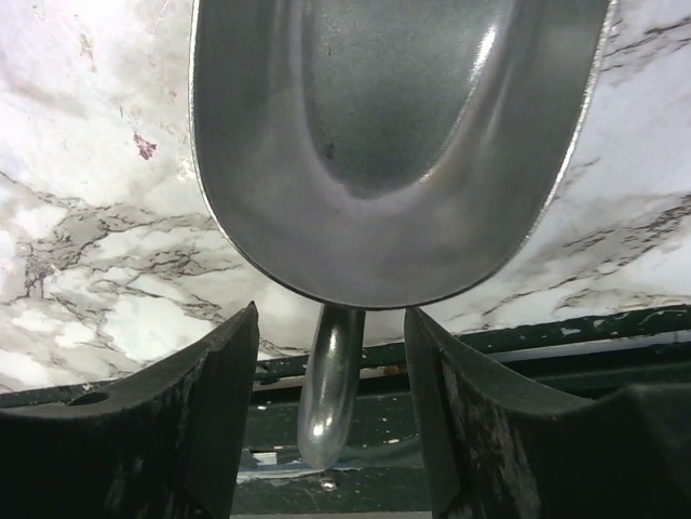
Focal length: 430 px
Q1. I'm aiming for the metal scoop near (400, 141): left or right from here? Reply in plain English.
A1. Right, judging by the image.

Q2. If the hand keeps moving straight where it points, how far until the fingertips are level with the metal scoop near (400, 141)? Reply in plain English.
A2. 2.7 cm more.

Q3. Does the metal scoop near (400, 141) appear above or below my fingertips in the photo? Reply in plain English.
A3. In the photo, the metal scoop near (400, 141) is above the fingertips.

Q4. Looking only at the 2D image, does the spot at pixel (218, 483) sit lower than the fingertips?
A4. Yes.

